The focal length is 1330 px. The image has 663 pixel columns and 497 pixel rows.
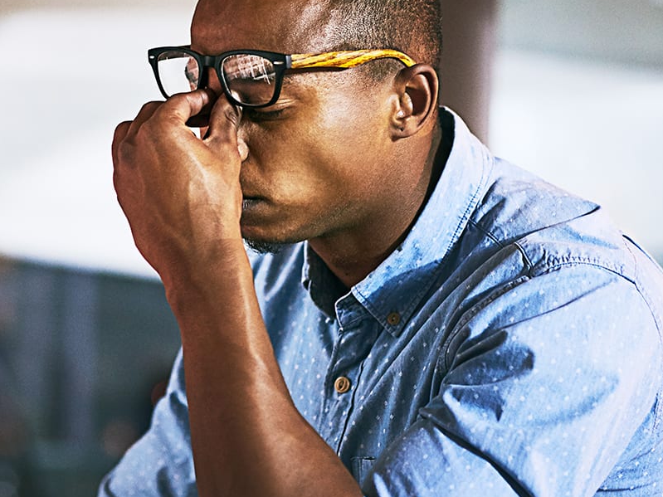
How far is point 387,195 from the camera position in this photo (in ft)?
4.47

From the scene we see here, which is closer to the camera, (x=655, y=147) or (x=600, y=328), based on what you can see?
(x=600, y=328)

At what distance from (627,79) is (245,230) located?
291cm

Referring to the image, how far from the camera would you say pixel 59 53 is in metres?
4.54

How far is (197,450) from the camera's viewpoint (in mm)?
1028

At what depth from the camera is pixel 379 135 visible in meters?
1.33

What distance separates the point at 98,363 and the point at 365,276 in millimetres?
3334

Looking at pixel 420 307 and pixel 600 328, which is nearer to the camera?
pixel 600 328

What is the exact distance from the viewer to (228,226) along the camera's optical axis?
114 centimetres

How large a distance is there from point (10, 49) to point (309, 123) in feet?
11.4

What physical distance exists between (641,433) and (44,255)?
3599mm

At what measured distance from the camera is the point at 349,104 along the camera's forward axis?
4.25 feet

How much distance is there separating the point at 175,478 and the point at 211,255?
1.37 ft

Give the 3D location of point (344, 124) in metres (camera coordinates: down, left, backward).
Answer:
(-0.12, -0.01, -1.29)

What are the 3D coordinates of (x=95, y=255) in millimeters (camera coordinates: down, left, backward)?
(21, 818, -4583)

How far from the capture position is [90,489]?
4603 mm

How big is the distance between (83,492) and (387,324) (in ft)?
11.4

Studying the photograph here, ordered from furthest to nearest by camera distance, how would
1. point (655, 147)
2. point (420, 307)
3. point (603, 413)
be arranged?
point (655, 147) → point (420, 307) → point (603, 413)

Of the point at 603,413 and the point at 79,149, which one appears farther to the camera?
the point at 79,149

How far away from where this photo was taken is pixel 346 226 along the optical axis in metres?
1.35

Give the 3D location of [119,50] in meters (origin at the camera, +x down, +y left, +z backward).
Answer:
(-0.68, 0.73, -4.56)

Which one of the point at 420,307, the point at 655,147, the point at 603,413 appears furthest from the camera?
the point at 655,147

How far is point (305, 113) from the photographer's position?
1.27m
